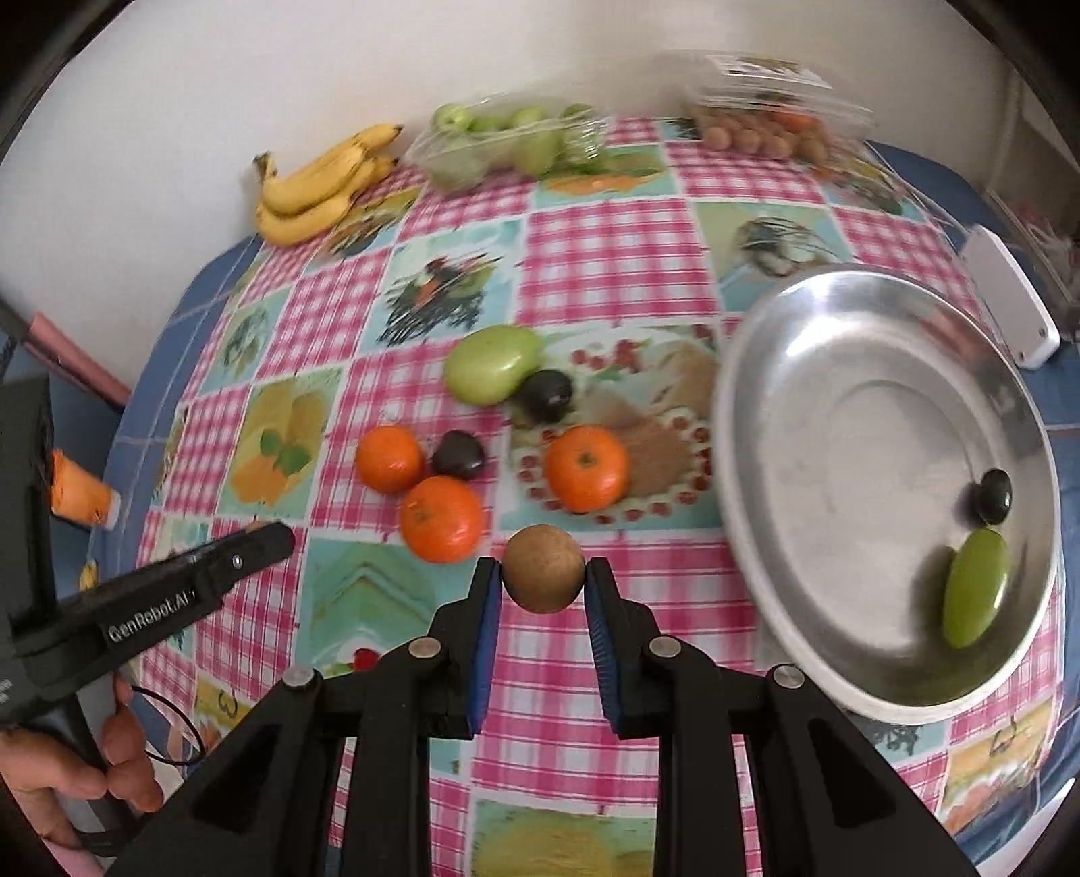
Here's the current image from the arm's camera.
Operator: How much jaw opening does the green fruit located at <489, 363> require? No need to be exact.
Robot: Just about 5 cm.
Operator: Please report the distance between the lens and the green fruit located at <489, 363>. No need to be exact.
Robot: It's roughly 20 cm from the lens.
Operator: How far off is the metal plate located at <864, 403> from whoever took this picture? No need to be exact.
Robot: I'd estimate 17 cm.
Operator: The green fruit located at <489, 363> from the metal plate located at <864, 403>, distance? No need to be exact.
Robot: It comes to 20 cm.
